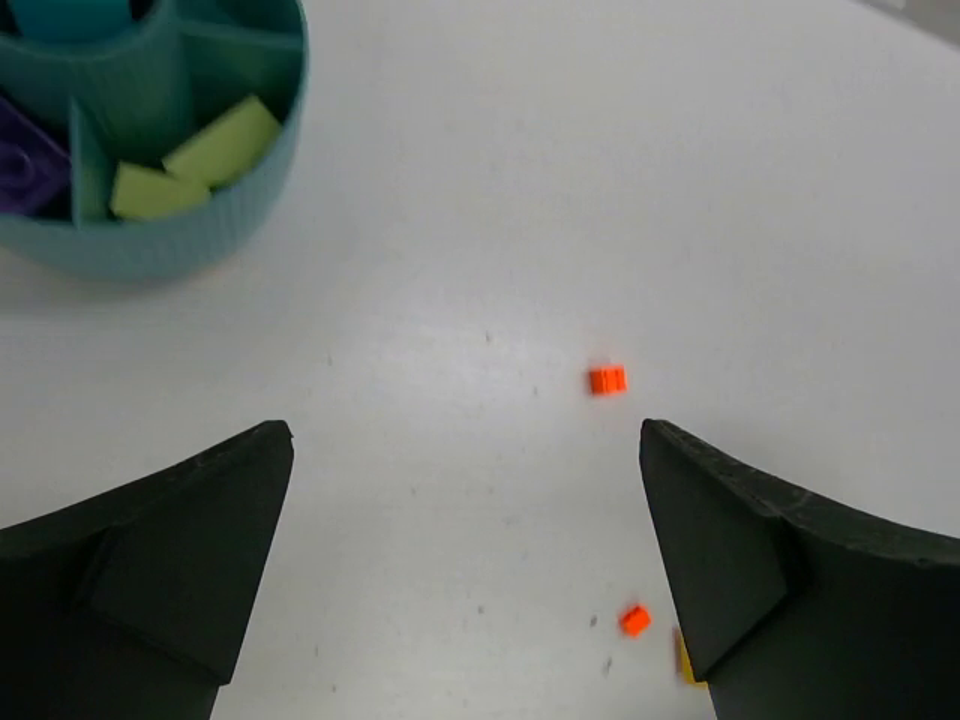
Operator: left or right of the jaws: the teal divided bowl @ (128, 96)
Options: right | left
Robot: left
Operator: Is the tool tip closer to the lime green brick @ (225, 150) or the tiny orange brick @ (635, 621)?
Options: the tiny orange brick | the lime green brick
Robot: the lime green brick
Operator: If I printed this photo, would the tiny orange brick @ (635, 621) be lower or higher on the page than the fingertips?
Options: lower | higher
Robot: lower
